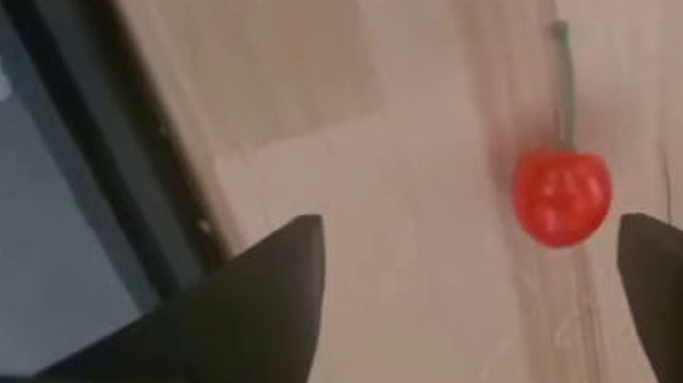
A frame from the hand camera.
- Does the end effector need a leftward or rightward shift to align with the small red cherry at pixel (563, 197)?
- right
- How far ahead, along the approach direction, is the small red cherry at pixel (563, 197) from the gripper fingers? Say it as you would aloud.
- five centimetres
